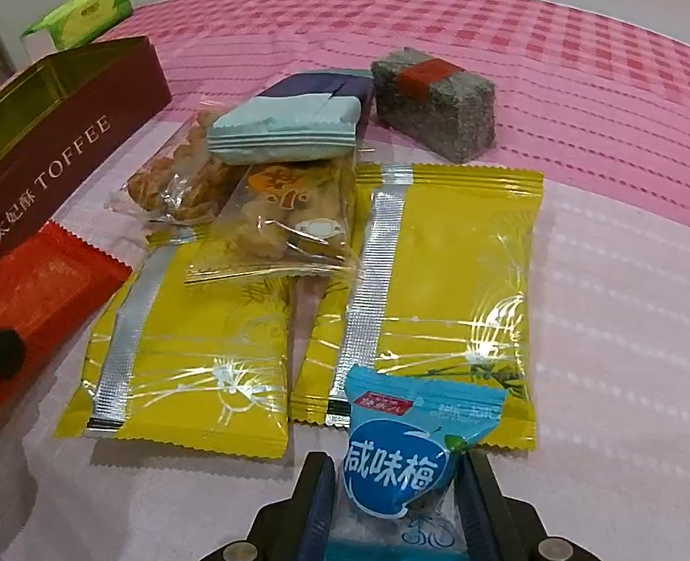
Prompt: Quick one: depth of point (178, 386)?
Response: 12.4 cm

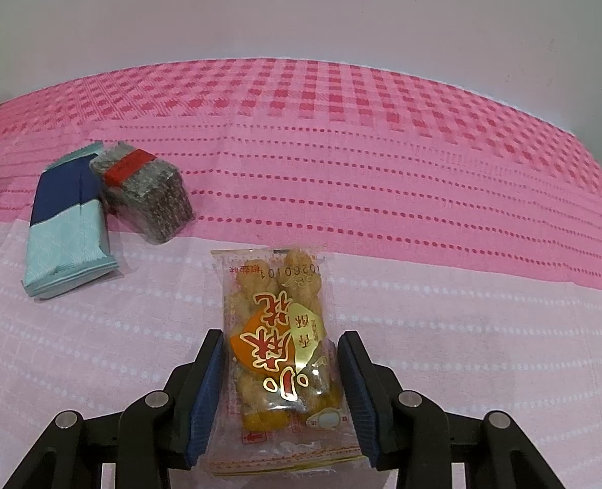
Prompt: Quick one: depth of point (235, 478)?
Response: 8.9 cm

